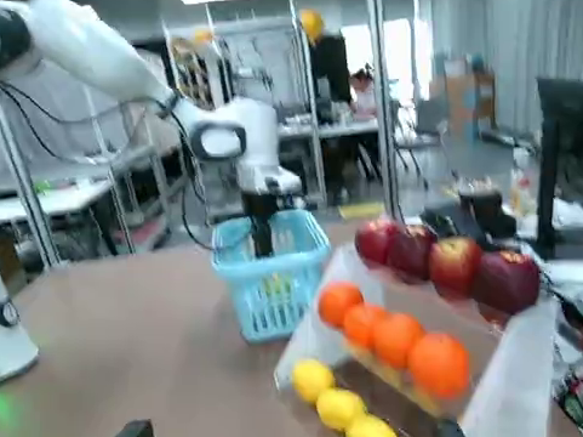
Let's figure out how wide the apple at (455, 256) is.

6.2 centimeters.

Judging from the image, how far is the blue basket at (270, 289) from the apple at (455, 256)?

39.0 centimeters.

